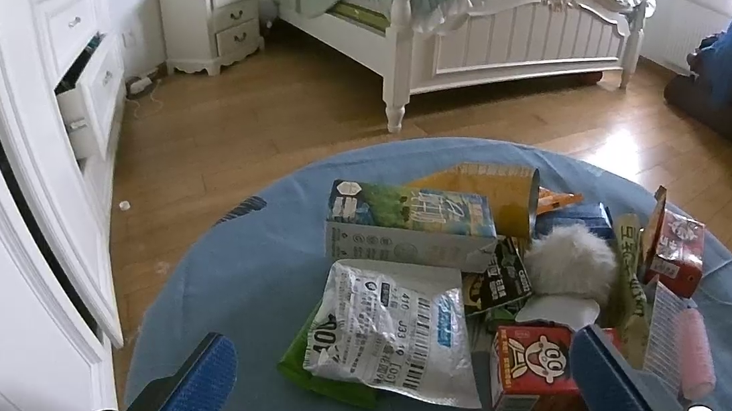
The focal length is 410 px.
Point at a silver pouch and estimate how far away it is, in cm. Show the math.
Pixel: (396, 341)
Edge pixels: (314, 318), (467, 340)
Apparent size = √((467 − 314)² + (340 − 318)²) = 155 px
Physical size ≈ 9.1 cm
Distance from the camera = focal length × physical size / apparent size = 410 × 9.1 / 155 = 24.1 cm
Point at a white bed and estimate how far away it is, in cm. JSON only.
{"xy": [446, 33], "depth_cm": 158.5}
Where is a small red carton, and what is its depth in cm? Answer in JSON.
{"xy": [537, 371], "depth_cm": 20.8}
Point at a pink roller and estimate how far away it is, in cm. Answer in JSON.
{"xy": [696, 358], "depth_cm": 22.2}
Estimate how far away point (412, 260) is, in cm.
27.4
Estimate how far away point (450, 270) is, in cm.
27.7
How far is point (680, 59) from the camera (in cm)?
284.3
